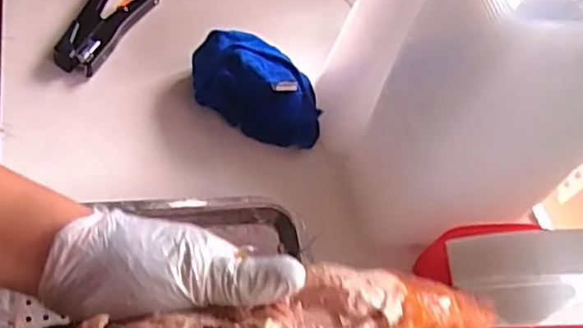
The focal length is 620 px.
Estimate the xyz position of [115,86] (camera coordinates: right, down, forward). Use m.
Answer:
(-0.220, -0.098, 0.756)

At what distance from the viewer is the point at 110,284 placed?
0.31m

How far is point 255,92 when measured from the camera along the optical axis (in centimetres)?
73.2

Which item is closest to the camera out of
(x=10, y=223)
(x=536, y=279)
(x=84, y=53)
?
(x=10, y=223)

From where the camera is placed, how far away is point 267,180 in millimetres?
751

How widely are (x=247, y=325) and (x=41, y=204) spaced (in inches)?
5.09

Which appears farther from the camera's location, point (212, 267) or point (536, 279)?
point (536, 279)

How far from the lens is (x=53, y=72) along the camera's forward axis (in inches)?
29.43

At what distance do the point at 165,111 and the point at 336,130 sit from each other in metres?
0.21

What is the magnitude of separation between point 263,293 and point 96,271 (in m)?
0.09

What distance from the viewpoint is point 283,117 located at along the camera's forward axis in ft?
2.46

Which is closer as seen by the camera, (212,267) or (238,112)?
(212,267)

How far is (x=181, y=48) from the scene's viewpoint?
0.82m

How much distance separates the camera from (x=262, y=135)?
0.77 metres

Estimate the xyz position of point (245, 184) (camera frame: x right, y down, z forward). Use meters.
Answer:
(-0.056, 0.024, 0.748)

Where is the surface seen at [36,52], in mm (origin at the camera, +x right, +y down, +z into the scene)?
(-325, -145, 753)

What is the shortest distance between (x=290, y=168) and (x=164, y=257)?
0.45 metres

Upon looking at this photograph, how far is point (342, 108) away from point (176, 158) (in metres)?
0.20

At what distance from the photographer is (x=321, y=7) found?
0.92m

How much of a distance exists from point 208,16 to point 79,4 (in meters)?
0.18

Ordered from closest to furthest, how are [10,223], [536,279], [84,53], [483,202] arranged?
[10,223]
[536,279]
[483,202]
[84,53]

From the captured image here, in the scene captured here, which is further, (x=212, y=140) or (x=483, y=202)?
(x=212, y=140)

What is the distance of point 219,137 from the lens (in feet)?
2.52
